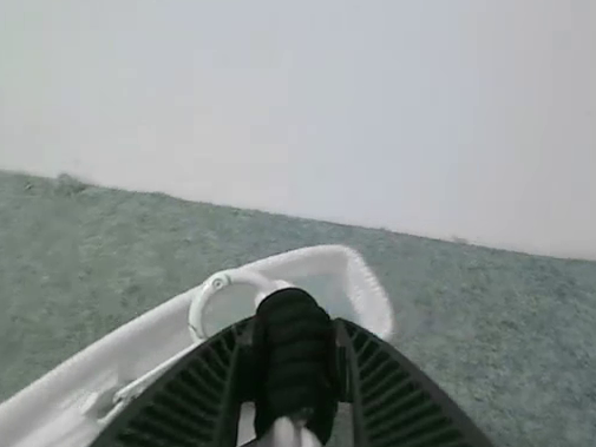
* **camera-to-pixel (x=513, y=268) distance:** 16 inches
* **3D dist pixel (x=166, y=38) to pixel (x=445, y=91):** 9 inches
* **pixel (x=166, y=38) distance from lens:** 17 inches
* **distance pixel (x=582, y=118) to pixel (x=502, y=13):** 4 inches
